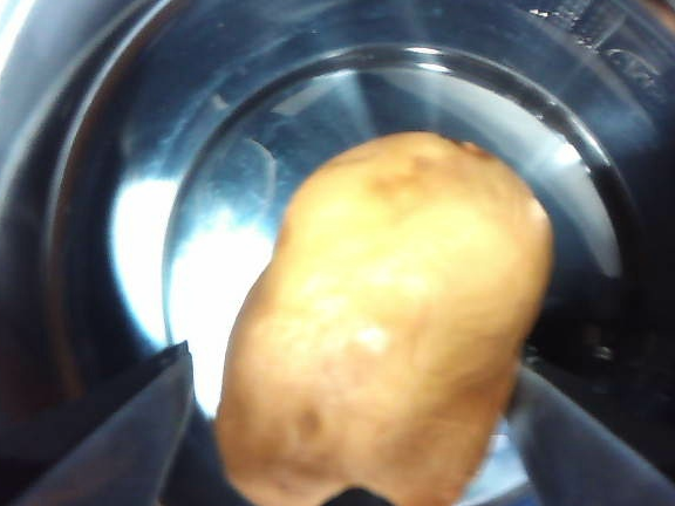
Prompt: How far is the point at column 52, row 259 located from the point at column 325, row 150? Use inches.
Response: around 3.1 in

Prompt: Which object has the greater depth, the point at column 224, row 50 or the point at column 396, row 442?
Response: the point at column 224, row 50

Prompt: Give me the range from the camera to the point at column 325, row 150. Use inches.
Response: around 6.2 in

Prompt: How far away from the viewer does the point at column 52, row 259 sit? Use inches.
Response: around 5.4 in

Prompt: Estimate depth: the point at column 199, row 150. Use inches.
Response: around 6.2 in

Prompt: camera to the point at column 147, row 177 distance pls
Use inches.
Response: around 5.9 in

